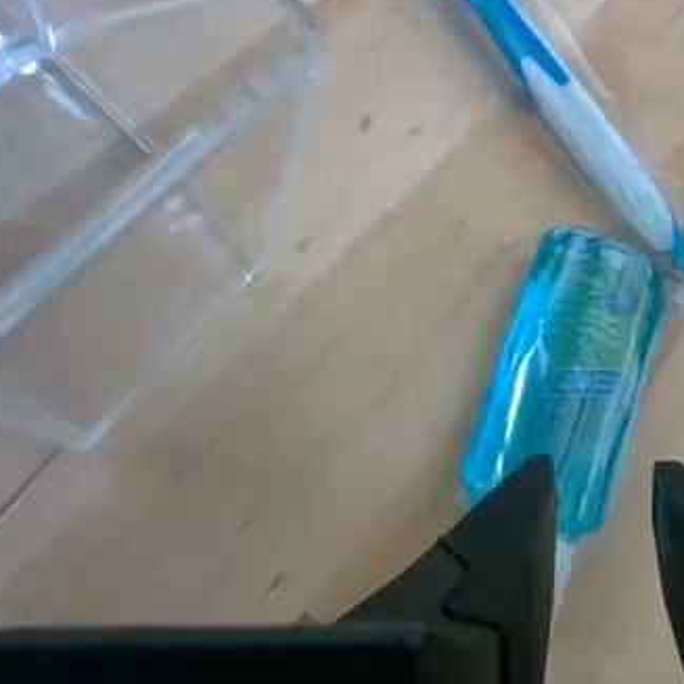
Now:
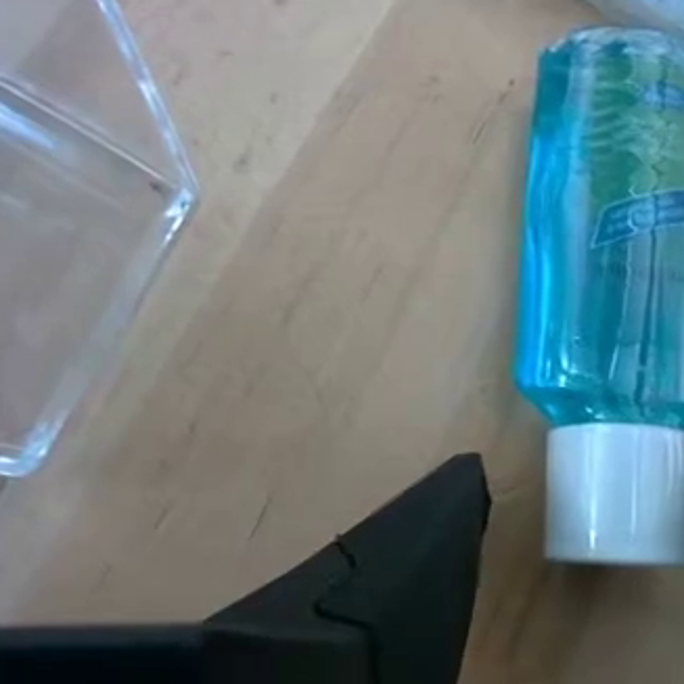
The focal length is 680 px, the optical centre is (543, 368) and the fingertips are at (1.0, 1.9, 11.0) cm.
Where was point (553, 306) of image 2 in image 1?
[504, 427]
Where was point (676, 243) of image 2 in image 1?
[599, 409]
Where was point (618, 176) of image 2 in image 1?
[573, 349]
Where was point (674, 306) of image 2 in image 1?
[586, 453]
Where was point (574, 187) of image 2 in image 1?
[541, 347]
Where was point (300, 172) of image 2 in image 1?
[342, 266]
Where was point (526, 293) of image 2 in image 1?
[485, 411]
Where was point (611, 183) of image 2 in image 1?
[568, 352]
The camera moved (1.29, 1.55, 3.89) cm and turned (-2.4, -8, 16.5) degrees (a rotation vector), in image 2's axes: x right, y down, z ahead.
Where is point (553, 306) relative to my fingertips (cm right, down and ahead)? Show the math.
Same point in image 1: (504, 427)
Lens distortion: small
With the camera's turn undone = (504, 427) rotated by (2.4, 8, -16.5) degrees = (612, 394)
Disparity in y = 394 − 306 = 88 px
Pixels from centre = 394 − 368 = 26 px
Depth = (focal length × move down − pixels from centre × move ahead) ÷ disparity = (680 × 1.55 − 26 × 3.89) ÷ 88 = (1054 − 101.14) ÷ 88 = 952.86 ÷ 88 = 10.8 cm
Right of the camera = (x − centre x) × depth ÷ focal length = (553 − 543) × 10.8 ÷ 680 = 0.2 cm
Down from the camera = (y − centre y) × depth ÷ focal length = (306 − 368) × 10.8 ÷ 680 = -1.0 cm
From the fingertips = (right, down, depth) − fingertips = (0.2, -1.0, 10.8) − (1.0, 1.9, 11.0) = (-0.8, -2.9, -0.2) cm
Would closing now pinch that exact spot? no
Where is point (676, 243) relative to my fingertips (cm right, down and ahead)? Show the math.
Same point in image 1: (599, 409)
Lens distortion: small
With the camera's turn undone = (599, 409) rotated by (2.4, 8, -16.5) degrees = (700, 350)
Disparity in y = 350 − 243 = 107 px
Pixels from centre = 350 − 368 = -18 px
Depth = (focal length × move down − pixels from centre × move ahead) ÷ disparity = (680 × 1.55 − (-18) × 3.89) ÷ 107 = (1054 − (-70.02)) ÷ 107 = 1124.02 ÷ 107 = 10.5 cm
Right of the camera = (x − centre x) × depth ÷ focal length = (676 − 543) × 10.5 ÷ 680 = 2.1 cm
Down from the camera = (y − centre y) × depth ÷ focal length = (243 − 368) × 10.5 ÷ 680 = -1.9 cm
From the fingertips = (right, down, depth) − fingertips = (2.1, -1.9, 10.5) − (1.0, 1.9, 11.0) = (1.1, -3.8, -0.5) cm
Would closing now pinch that exact spot? no
